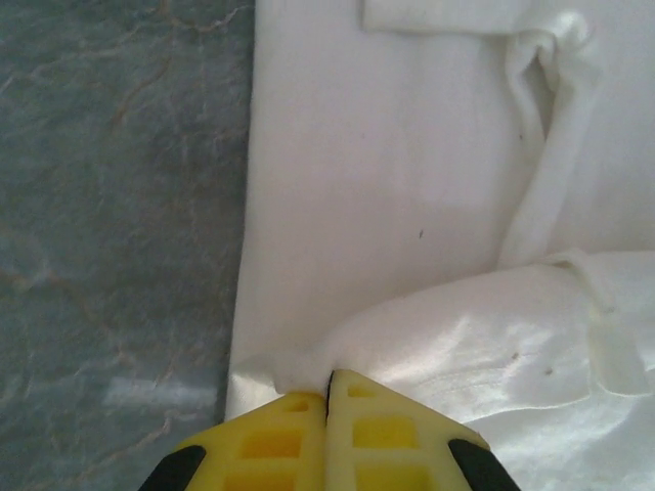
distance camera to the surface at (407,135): 14.4 centimetres
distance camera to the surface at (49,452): 13.8 centimetres
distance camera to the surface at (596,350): 14.3 centimetres
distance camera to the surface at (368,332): 12.1 centimetres
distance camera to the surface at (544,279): 14.1 centimetres
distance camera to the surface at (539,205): 15.6 centimetres
